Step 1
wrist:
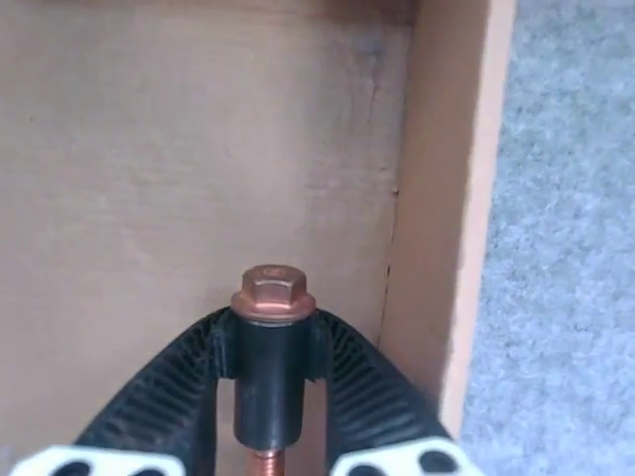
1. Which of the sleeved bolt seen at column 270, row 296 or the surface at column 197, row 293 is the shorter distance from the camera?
The sleeved bolt seen at column 270, row 296
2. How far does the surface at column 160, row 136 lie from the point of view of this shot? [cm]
Approximately 15.4cm
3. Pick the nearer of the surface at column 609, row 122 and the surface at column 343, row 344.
The surface at column 343, row 344
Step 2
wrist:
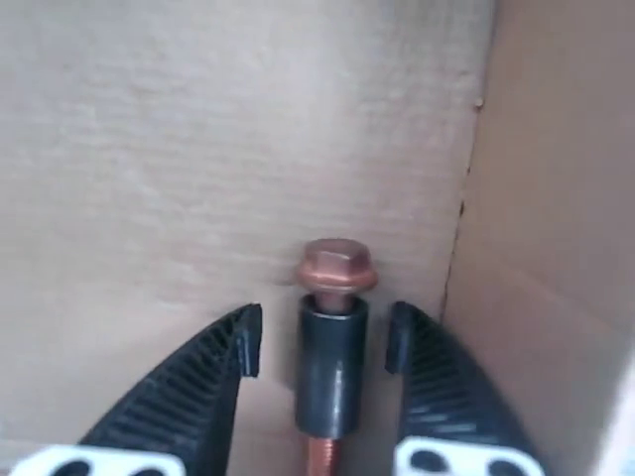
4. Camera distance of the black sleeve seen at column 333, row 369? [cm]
Approximately 11.9cm
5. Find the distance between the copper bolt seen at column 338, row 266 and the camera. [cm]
Approximately 11.5cm
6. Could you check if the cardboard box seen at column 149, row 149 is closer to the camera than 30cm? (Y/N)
Y
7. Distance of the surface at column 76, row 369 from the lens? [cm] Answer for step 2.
Approximately 14.9cm
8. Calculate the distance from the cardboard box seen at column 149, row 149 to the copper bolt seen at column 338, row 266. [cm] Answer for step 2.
Approximately 6.6cm
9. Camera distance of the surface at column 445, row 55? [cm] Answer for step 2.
Approximately 12.8cm
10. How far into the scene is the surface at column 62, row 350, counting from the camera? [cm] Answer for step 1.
Approximately 16.1cm
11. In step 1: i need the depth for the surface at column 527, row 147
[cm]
Approximately 15.1cm
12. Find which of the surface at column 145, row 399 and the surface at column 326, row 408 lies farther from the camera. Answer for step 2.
The surface at column 326, row 408
